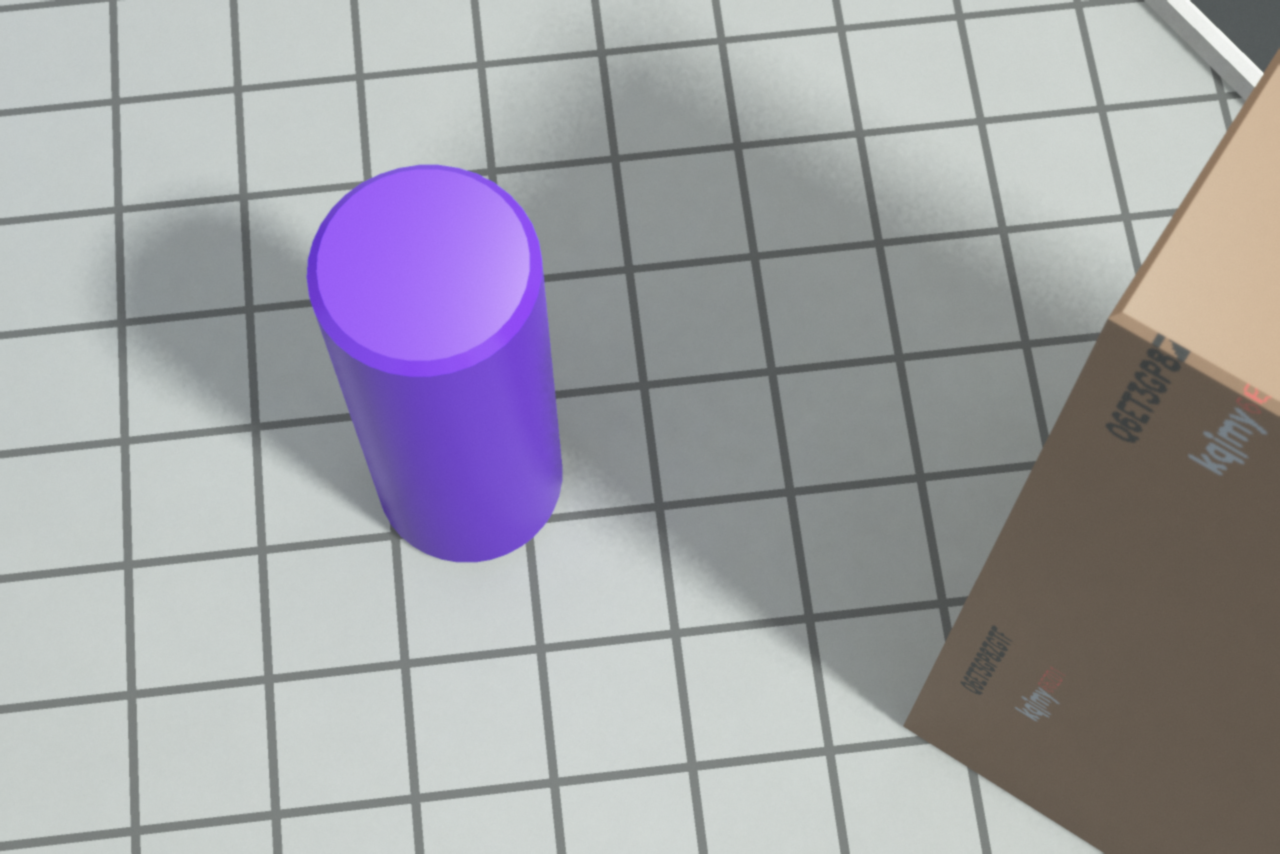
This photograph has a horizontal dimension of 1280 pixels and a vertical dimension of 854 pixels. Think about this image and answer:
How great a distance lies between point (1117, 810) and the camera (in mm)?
288

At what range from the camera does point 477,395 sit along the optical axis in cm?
26.5

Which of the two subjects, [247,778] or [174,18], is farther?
[174,18]

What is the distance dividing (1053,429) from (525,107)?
175 millimetres

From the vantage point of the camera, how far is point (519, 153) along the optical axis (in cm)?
35.3

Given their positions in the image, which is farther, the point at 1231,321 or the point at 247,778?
the point at 247,778

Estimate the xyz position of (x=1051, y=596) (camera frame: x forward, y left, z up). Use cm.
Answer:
(23.7, -4.7, -1.9)

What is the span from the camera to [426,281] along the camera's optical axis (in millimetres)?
259

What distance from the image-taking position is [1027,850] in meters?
0.31

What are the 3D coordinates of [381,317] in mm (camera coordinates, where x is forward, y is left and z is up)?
(257, 32, 14)

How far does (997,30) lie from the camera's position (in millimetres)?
362

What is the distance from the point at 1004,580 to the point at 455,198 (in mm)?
83

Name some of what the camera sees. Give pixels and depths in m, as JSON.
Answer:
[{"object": "cylinder", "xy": [443, 356], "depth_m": 0.255}]

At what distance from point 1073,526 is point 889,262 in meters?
0.13

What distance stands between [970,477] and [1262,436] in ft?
0.50

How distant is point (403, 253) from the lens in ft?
0.85

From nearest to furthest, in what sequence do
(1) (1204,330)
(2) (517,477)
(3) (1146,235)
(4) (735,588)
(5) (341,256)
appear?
(1) (1204,330)
(5) (341,256)
(2) (517,477)
(4) (735,588)
(3) (1146,235)

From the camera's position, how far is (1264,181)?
0.596 ft
